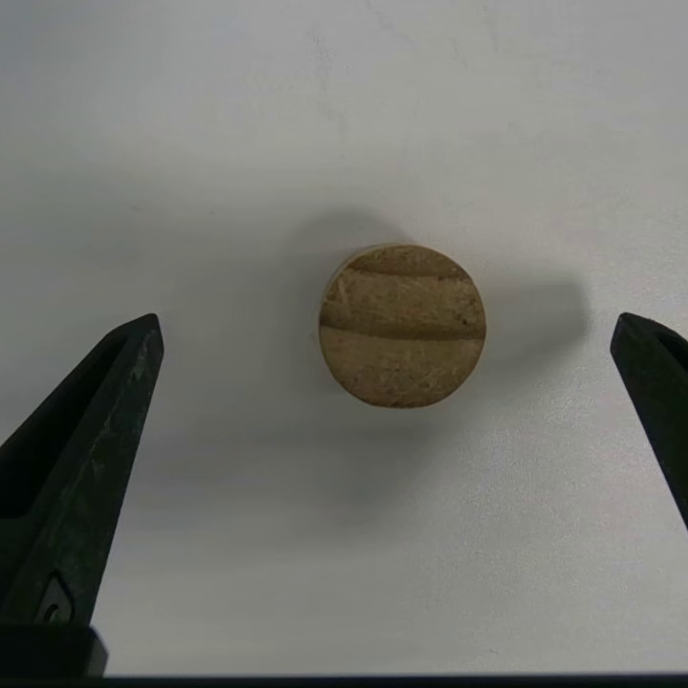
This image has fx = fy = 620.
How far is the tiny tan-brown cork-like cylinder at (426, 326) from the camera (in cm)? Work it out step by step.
True size ~ 3.2 cm
Endpoints: (320, 326), (484, 326)
Size in the image = 484 - 320 = 164 px
Depth = focal length * true size / size in the image = 620 * 3.2 / 164 = 12.1 cm
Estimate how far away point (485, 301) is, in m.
0.142
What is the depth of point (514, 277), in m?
0.141
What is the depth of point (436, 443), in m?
0.148
